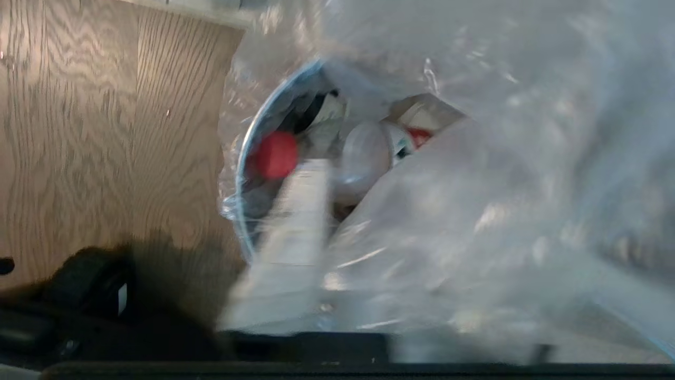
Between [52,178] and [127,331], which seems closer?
[127,331]

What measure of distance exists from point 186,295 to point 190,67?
0.392m

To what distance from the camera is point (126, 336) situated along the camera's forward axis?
420mm

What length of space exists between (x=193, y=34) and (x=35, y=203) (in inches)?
15.91

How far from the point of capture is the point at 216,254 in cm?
58.4

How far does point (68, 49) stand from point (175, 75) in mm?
158

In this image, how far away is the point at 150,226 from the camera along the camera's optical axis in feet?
1.884

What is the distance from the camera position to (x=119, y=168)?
543mm

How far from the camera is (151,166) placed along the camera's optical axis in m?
0.540

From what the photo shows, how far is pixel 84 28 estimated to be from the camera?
479mm

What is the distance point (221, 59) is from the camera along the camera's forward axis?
48.4 cm

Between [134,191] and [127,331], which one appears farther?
[134,191]

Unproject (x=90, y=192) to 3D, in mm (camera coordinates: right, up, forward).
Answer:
(-412, -2, 559)

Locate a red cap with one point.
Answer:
[275,155]

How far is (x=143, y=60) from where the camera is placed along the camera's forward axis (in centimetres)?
48.9

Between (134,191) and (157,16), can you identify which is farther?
(134,191)

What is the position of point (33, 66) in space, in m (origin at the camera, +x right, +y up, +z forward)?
(-0.452, 0.184, 0.499)

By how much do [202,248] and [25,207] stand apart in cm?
30.9
